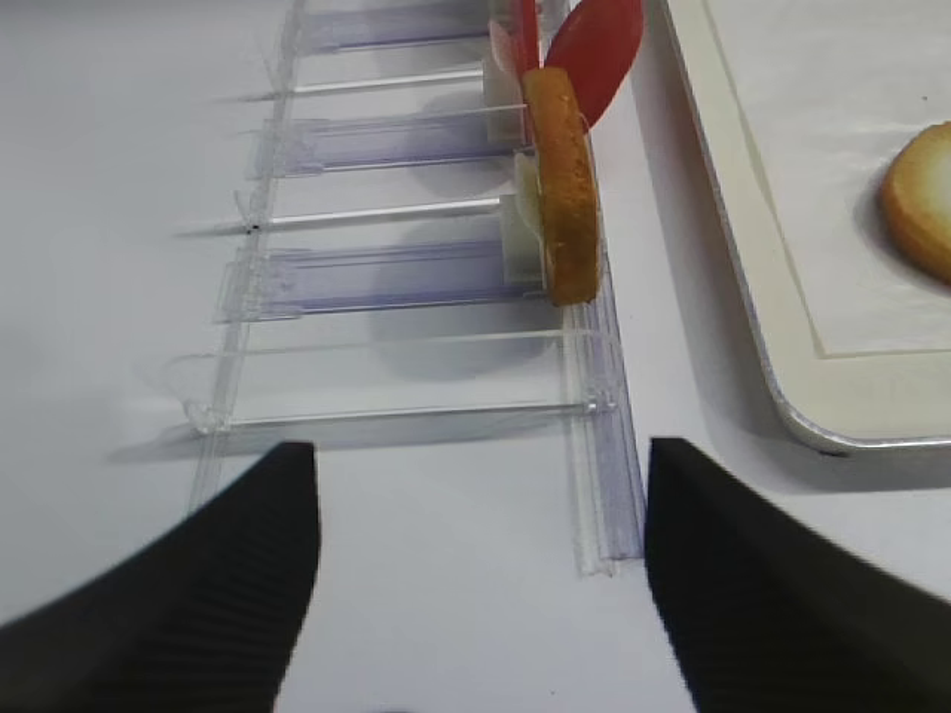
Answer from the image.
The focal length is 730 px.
[INFO] object width the bun located at [569, 193] (m): 0.020
[INFO] the bun located at [569, 193] length (m): 0.097
[INFO] depth order the tray located at [872, 401] vs the bun located at [569, 193] - farther: tray
